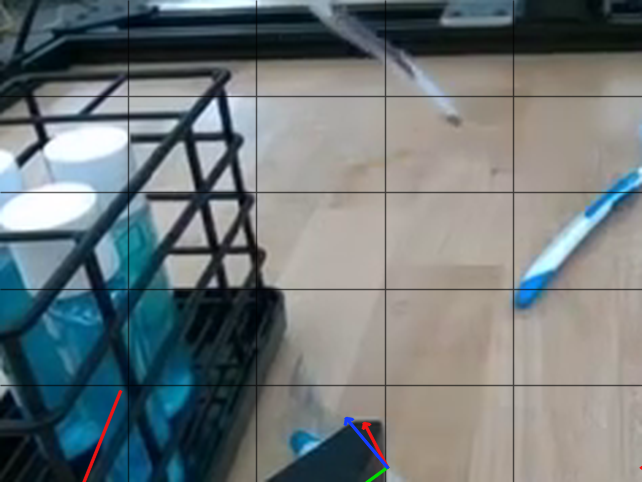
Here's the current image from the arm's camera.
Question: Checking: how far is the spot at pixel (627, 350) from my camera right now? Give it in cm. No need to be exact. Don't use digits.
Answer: Thirty centimetres

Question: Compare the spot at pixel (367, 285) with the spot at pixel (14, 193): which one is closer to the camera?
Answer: The spot at pixel (14, 193)

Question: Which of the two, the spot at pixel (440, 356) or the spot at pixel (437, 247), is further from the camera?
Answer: The spot at pixel (437, 247)

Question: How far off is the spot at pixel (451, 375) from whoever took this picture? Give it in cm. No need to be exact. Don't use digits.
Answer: Thirty centimetres

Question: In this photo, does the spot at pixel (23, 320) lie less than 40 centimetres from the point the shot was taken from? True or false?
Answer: True

